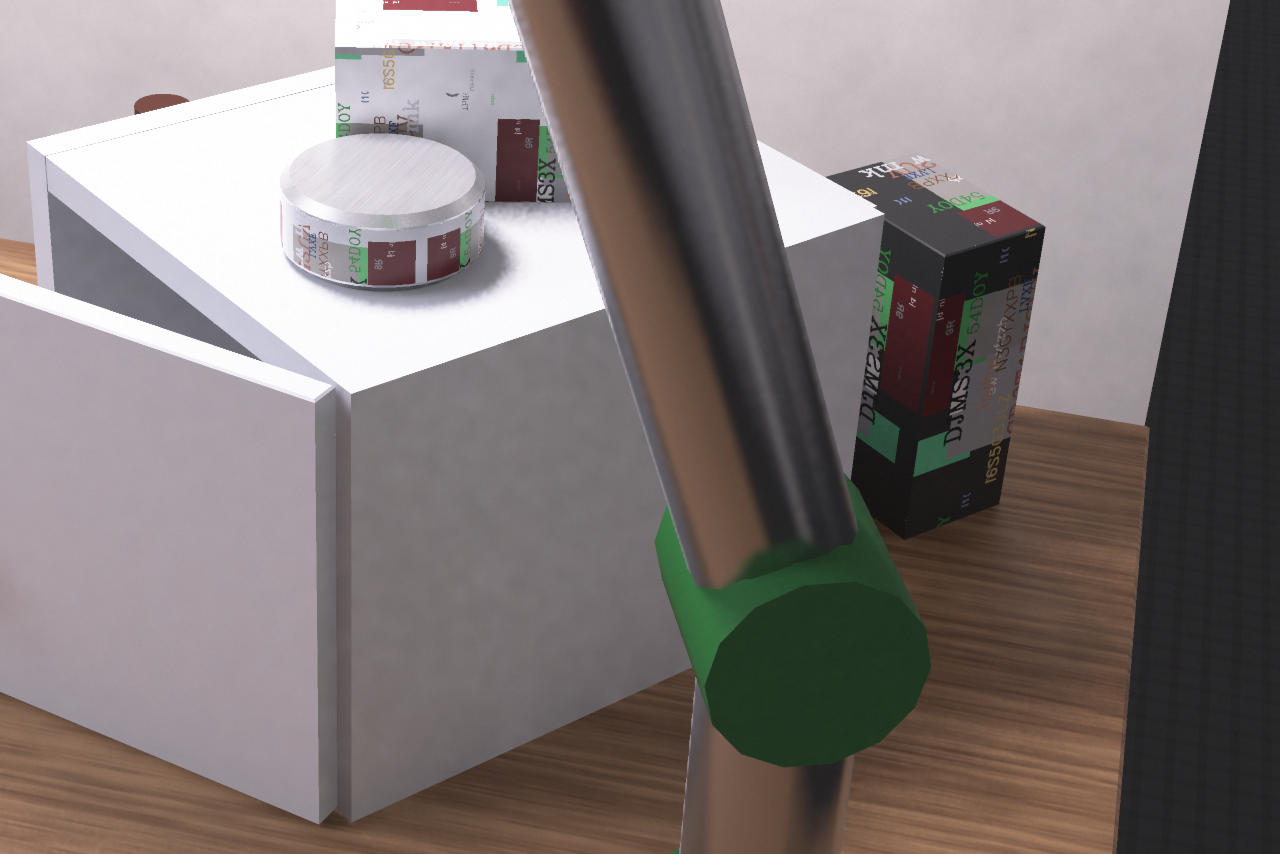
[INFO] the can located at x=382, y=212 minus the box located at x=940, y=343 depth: -20.8 centimetres
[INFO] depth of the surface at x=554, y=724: 108.6 centimetres
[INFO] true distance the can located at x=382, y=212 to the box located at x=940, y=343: 32.9 centimetres
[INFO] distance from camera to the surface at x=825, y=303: 107.6 centimetres
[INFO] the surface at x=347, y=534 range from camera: 95.2 centimetres
